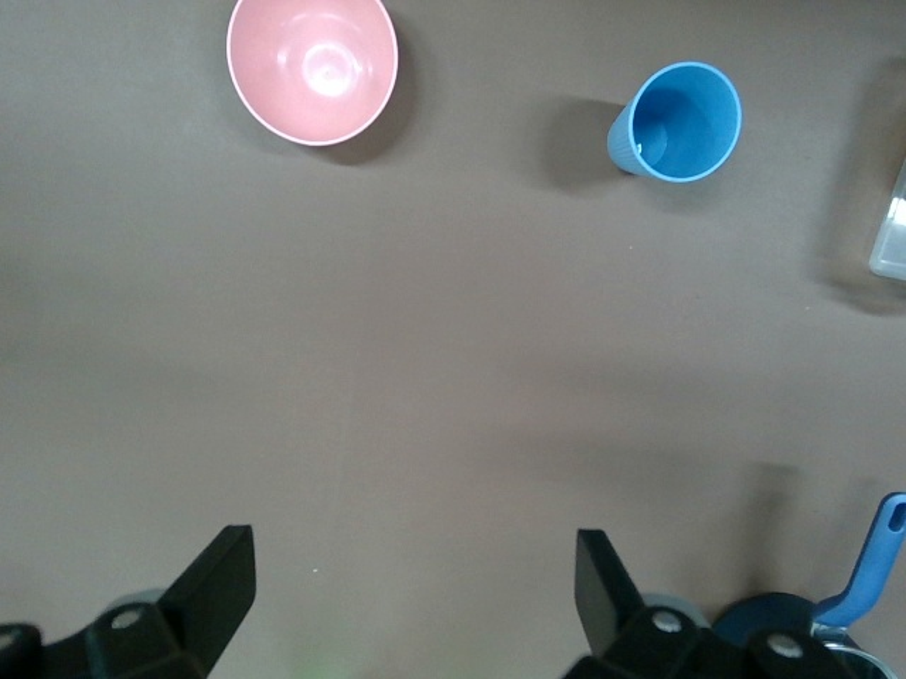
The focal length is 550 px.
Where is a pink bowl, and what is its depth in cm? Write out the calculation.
Position in the image: (313, 62)
Edges: (231, 72), (395, 72)
Span in the image = 395 - 231 = 164 px
Real span ≈ 13.2 cm
Distance from the camera = focal length × real span / span in the image = 550 × 13.2 / 164 = 44.3 cm
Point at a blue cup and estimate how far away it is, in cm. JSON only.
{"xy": [677, 128], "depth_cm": 47.3}
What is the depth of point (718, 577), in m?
0.60
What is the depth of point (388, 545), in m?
0.59
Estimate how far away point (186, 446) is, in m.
0.56
